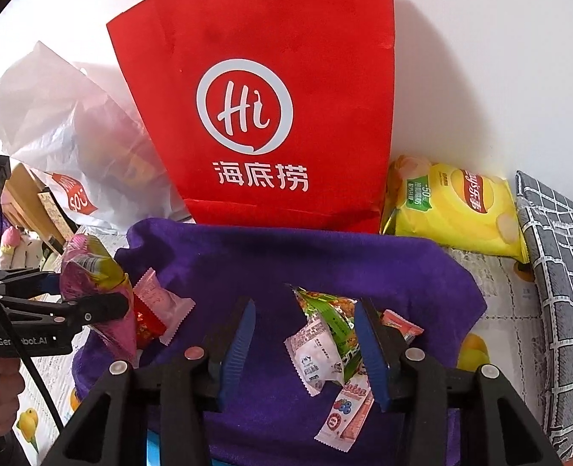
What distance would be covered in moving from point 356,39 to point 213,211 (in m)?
0.231

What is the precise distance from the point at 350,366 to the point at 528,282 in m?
0.230

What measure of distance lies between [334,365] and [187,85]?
0.234m

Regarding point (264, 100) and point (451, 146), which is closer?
point (264, 100)

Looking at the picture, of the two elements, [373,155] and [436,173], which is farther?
[436,173]

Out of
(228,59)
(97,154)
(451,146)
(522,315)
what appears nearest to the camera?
(228,59)

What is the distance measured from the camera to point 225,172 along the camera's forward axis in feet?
0.802

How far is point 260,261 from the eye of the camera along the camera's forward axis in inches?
10.73

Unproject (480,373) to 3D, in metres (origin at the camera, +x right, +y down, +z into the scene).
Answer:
(0.060, 0.044, 0.057)

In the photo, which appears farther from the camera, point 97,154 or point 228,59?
point 97,154

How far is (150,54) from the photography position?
0.158 m

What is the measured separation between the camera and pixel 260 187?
24.5cm

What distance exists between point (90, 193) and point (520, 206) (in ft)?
1.659

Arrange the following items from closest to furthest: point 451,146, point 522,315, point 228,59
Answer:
point 228,59
point 522,315
point 451,146

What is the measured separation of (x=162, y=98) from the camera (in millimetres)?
192

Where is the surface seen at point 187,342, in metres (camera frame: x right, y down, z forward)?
(-0.097, 0.104, 0.226)

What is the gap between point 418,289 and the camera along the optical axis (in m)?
0.211

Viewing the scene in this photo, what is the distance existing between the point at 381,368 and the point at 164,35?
9.58 inches

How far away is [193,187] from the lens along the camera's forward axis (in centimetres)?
27.7

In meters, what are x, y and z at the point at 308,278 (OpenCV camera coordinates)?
(0.022, 0.044, 0.252)

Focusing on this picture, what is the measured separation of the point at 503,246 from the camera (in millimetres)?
213

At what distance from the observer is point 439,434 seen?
0.131 feet

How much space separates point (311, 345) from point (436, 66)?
29.1cm
